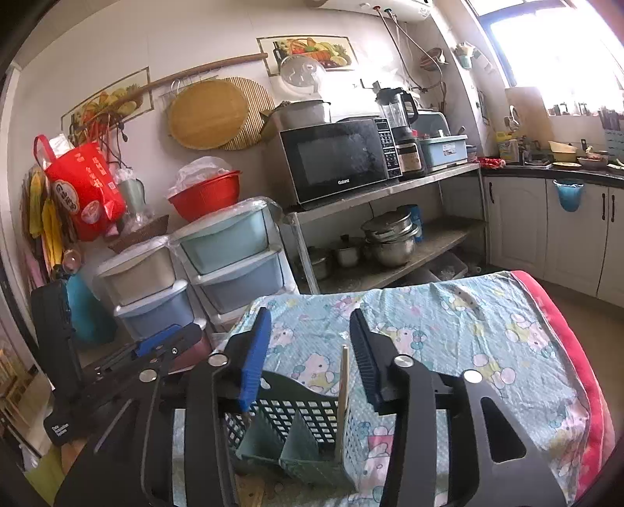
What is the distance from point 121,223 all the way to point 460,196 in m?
1.872

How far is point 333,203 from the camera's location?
0.786m

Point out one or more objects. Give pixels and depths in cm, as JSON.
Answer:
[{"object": "upright chopstick", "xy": [343, 384], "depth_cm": 19.3}, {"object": "holder", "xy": [296, 421], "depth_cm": 20.9}]

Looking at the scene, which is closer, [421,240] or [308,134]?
[308,134]

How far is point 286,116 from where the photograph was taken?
0.707 m

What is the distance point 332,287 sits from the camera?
3.262 ft

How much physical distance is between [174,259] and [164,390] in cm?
79.3

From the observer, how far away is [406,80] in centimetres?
119.9

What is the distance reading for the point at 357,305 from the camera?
55.7 centimetres

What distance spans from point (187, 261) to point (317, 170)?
0.535 meters

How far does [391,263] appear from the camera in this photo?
97.4 centimetres

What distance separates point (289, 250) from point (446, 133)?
1.162 meters

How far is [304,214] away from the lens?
2.469 feet

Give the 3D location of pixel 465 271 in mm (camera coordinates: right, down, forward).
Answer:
(807, 79, 1053)

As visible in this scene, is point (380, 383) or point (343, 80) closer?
point (380, 383)

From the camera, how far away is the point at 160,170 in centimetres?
86.8

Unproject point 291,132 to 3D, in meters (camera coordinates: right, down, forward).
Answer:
(-0.058, -0.405, 0.707)

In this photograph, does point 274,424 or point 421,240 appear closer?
point 274,424
